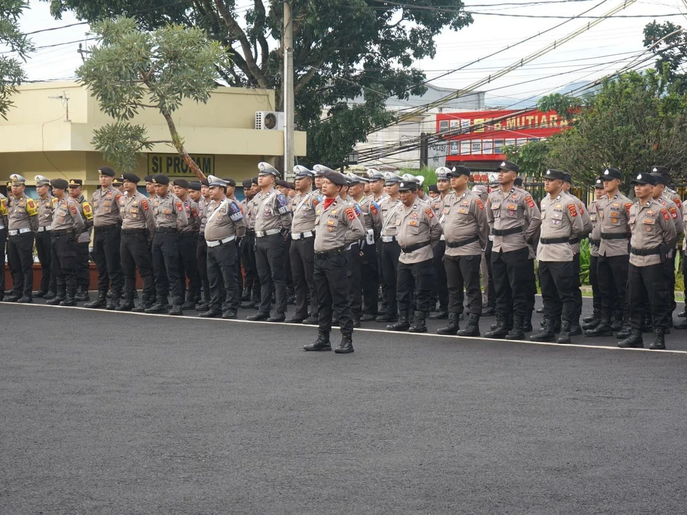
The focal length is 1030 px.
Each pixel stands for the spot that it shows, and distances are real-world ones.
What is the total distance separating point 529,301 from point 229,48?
748 inches

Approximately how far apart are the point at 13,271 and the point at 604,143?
37.7ft

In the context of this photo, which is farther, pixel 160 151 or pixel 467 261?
pixel 160 151

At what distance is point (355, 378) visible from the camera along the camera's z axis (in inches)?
345

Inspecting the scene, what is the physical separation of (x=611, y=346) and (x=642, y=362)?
1.29 m

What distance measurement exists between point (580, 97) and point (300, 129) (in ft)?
29.9

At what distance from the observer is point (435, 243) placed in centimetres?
1342

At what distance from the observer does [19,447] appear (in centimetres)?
622

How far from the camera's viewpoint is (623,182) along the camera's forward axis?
69.7ft

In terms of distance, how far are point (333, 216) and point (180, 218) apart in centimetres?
435

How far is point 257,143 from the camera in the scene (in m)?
27.6

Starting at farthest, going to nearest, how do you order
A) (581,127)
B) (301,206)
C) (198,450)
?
(581,127) > (301,206) > (198,450)

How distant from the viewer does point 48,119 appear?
84.7 feet

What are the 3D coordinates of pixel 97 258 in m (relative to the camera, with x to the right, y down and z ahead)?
(-3.60, 0.01, 15.19)

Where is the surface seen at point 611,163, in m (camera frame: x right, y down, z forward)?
(5.33, -1.86, 20.53)

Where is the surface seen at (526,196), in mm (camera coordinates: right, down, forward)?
(2140, -713, 12072)

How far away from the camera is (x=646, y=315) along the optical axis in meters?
11.5

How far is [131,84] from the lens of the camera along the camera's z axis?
22.4m

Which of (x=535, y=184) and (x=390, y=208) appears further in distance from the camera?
(x=535, y=184)

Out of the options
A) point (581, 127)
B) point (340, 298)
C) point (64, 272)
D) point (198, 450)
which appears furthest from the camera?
point (581, 127)

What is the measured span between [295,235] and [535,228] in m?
2.88

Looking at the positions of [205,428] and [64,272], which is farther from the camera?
[64,272]

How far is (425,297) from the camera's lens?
12.6 meters
